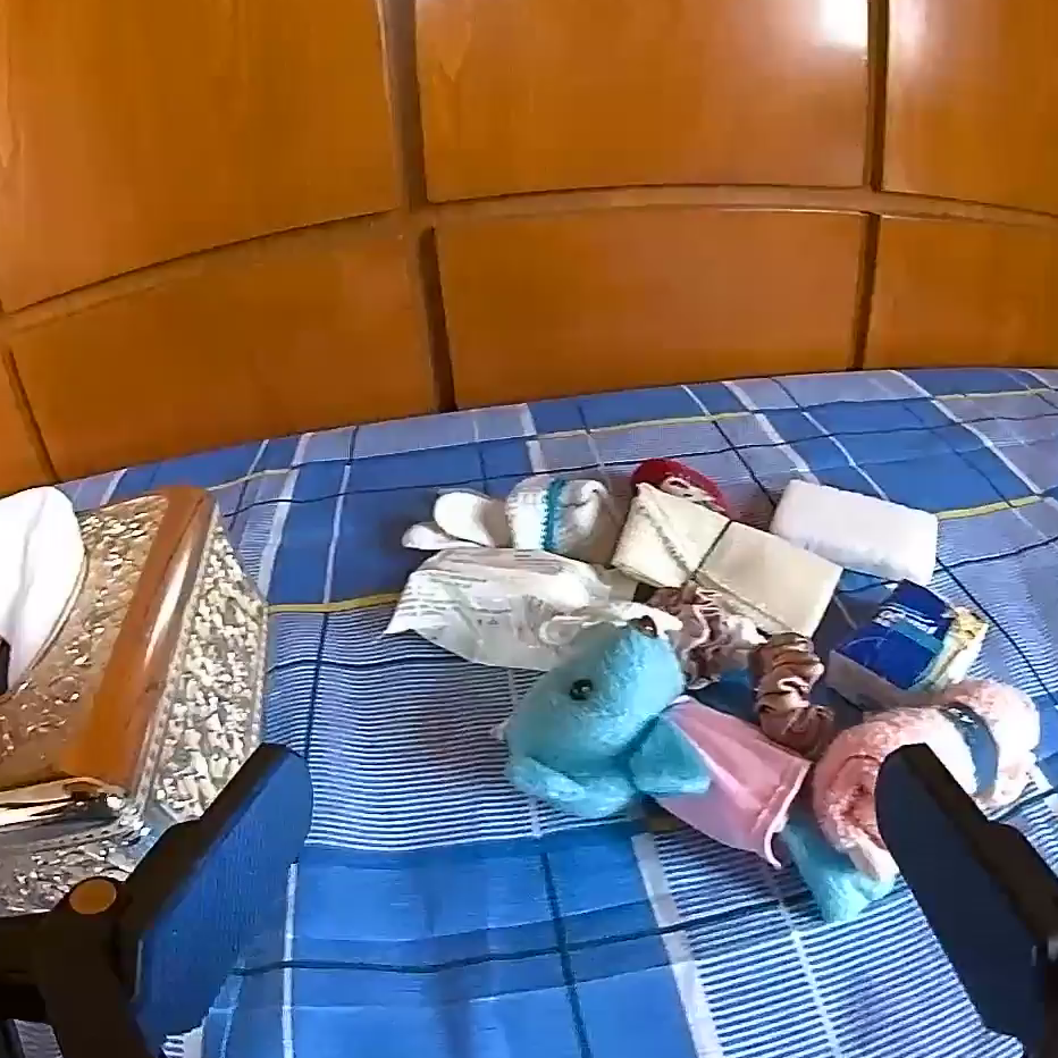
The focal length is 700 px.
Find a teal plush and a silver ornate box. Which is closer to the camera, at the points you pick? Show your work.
Teal plush: at (593, 740), depth ≈ 22.4 cm
Silver ornate box: at (43, 787), depth ≈ 14.2 cm
Comparison: 14.2 < 22.4
Answer: silver ornate box
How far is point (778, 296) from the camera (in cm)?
57.0
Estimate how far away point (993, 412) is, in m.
0.530
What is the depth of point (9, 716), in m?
0.157
